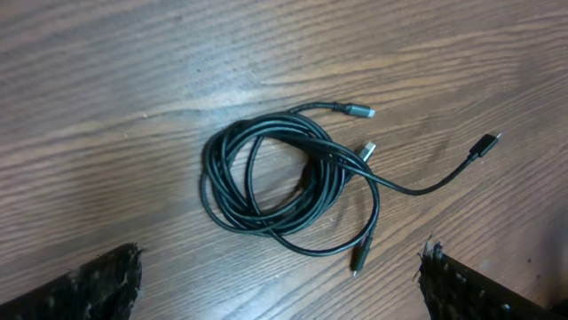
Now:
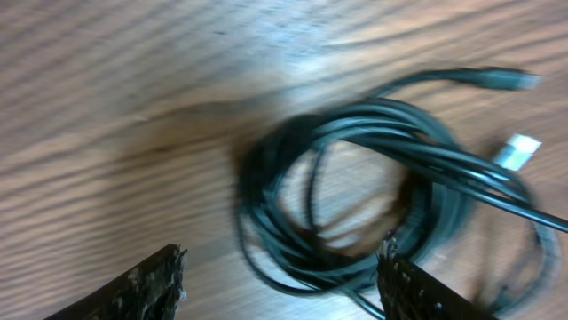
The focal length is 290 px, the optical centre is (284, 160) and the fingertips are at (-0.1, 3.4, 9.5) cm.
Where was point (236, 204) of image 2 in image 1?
[200, 175]
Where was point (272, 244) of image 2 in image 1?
[225, 197]
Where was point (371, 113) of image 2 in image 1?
[284, 121]
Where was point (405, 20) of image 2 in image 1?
[303, 74]
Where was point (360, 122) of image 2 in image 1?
[277, 125]
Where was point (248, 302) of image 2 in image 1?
[204, 246]
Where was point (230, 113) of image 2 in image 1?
[201, 117]
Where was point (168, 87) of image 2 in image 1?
[163, 98]
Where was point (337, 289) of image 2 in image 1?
[266, 230]
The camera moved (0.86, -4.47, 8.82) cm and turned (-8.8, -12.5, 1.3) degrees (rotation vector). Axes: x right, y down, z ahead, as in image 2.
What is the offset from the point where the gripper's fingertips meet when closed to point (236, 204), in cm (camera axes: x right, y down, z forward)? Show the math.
In image 1: (200, 175)
Lens distortion: small
With the camera's turn undone = (200, 175) rotated by (8.8, 12.5, -1.3) degrees = (265, 132)
Parallax in y = 132 - 204 = -72 px
Pixels from centre = 132 - 160 = -28 px
Depth = (focal length * move down - pixels from centre * move ahead) / parallax = (290 * (-4.47) - (-28) * 8.82) / (-72) = (-1296.3 - (-246.96)) / (-72) = -1049.34 / (-72) = 14.6 cm
Right of the camera = (x - centre x) * depth / focal length = (236 - 284) * 14.6 / 290 = -2.4 cm
Down from the camera = (y - centre y) * depth / focal length = (204 - 160) * 14.6 / 290 = 2.2 cm
Offset = (right, down, depth) - fingertips = (-2.4, 2.2, 14.6) - (-0.1, 3.4, 9.5) = (-2.3, -1.2, 5.1) cm
Between the fingers? no
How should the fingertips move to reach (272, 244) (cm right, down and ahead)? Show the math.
In image 1: (225, 197)
Lens distortion: small
With the camera's turn undone = (225, 197) rotated by (8.8, 12.5, -1.3) degrees = (290, 152)
Parallax in y = 152 - 244 = -92 px
Pixels from centre = 152 - 160 = -8 px
Depth = (focal length * move down - pixels from centre * move ahead) / parallax = (290 * (-4.47) - (-8) * 8.82) / (-92) = (-1296.3 - (-70.56)) / (-92) = -1225.74 / (-92) = 13.3 cm
Right of the camera = (x - centre x) * depth / focal length = (272 - 284) * 13.3 / 290 = -0.6 cm
Down from the camera = (y - centre y) * depth / focal length = (244 - 160) * 13.3 / 290 = 3.9 cm
Offset = (right, down, depth) - fingertips = (-0.6, 3.9, 13.3) - (-0.1, 3.4, 9.5) = (-0.5, 0.5, 3.8) cm
Between the fingers? no
